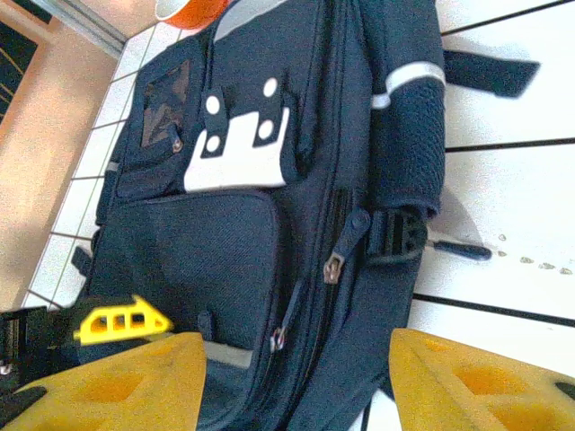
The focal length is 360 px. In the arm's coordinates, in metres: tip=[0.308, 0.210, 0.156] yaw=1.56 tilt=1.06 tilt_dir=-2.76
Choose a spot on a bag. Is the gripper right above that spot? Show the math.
Bag: at (272, 184)
Going straight down, the gripper lands at: (442, 374)
Error right in the image ≈ -0.069 m
Error up in the image ≈ 0.117 m
Image right, in the arm's axes = (cos(yaw), sin(yaw)) = (cos(1.56), sin(1.56)) = (0.011, 1.000)
Image up, in the arm's axes = (-sin(yaw), cos(yaw)) = (-1.000, 0.011)
Move = error right * image right + error up * image up = -0.069 * (0.011, 1.000) + 0.117 * (-1.000, 0.011) = (-0.118, -0.068) m
Target = tip + move = (0.308, 0.210) + (-0.118, -0.068) = (0.190, 0.142) m
Length of the move = sqrt((-0.118)^2 + (-0.068)^2) = 0.136 m
Lined up (within 0.02 m)? 0.136 >= 0.02, so no
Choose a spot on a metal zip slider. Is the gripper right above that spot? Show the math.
Metal zip slider: at (358, 222)
Going straight down, the gripper lands at: (442, 374)
Error right in the image ≈ -0.016 m
Error up in the image ≈ 0.077 m
Image right, in the arm's axes = (cos(yaw), sin(yaw)) = (cos(1.56), sin(1.56)) = (0.011, 1.000)
Image up, in the arm's axes = (-sin(yaw), cos(yaw)) = (-1.000, 0.011)
Move = error right * image right + error up * image up = -0.016 * (0.011, 1.000) + 0.077 * (-1.000, 0.011) = (-0.077, -0.015) m
Target = tip + move = (0.308, 0.210) + (-0.077, -0.015) = (0.231, 0.195) m
Length of the move = sqrt((-0.077)^2 + (-0.015)^2) = 0.078 m
Lined up (within 0.02 m)? 0.078 >= 0.02, so no
